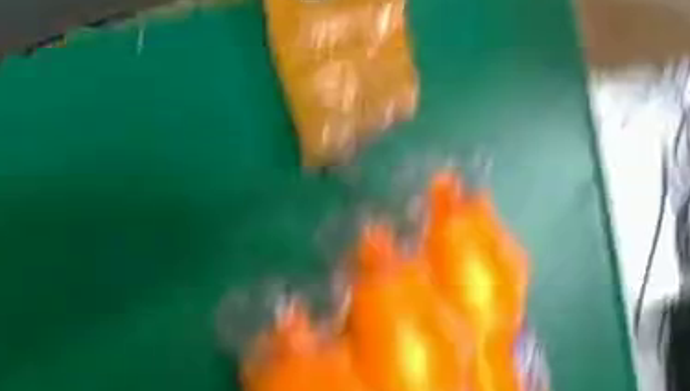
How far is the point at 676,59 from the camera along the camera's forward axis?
74.4 centimetres

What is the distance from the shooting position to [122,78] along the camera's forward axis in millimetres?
345

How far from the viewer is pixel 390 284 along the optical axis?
38.7 cm

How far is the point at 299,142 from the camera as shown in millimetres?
430

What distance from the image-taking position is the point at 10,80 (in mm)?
307

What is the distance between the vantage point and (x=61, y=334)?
32.1cm

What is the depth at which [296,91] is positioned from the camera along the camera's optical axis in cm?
42.1

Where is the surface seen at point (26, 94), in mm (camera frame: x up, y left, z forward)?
(38, 118, 311)

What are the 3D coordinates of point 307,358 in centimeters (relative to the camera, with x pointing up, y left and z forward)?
(-6.6, 1.4, 33.3)

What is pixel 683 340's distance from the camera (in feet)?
3.121

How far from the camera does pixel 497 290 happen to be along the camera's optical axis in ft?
1.504
